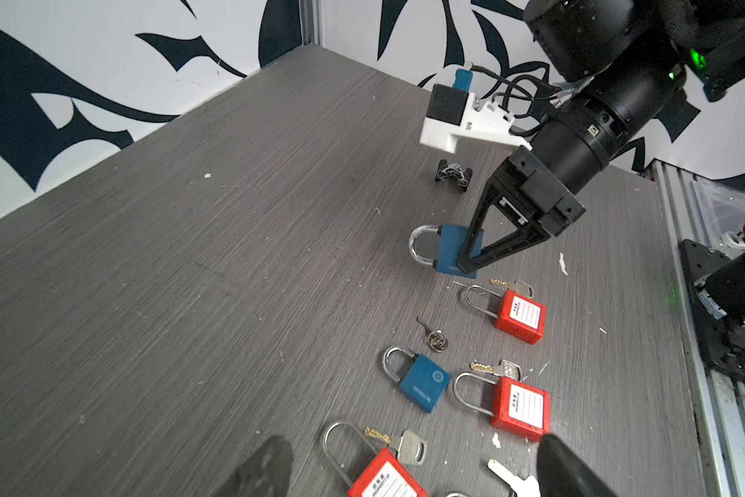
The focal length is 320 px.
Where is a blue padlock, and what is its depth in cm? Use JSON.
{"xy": [424, 383], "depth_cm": 28.2}
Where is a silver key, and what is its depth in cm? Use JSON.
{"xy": [516, 286], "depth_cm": 37.9}
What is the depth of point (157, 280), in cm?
30.8
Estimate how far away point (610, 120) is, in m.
0.232
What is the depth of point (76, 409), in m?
0.239
